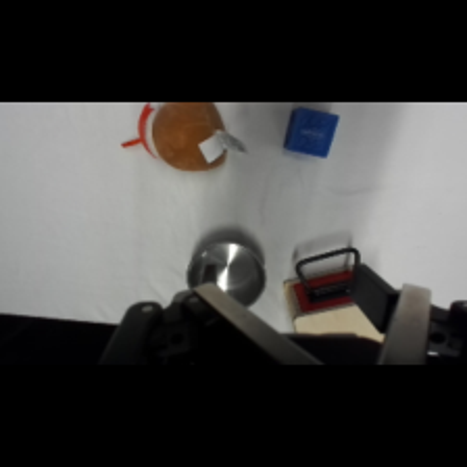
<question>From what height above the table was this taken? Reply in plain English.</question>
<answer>The camera is at 16.5 in.</answer>
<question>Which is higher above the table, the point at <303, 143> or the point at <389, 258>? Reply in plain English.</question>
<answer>It's the point at <303, 143>.</answer>
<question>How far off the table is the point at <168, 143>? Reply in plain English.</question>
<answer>Its height is 2.8 in.</answer>
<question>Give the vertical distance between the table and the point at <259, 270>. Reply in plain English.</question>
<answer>It's 1.0 in up.</answer>
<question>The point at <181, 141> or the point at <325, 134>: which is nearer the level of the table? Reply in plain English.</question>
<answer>The point at <325, 134> is lower.</answer>
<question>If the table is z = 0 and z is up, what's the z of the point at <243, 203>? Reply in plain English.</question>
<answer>Its height is 0.0 in.</answer>
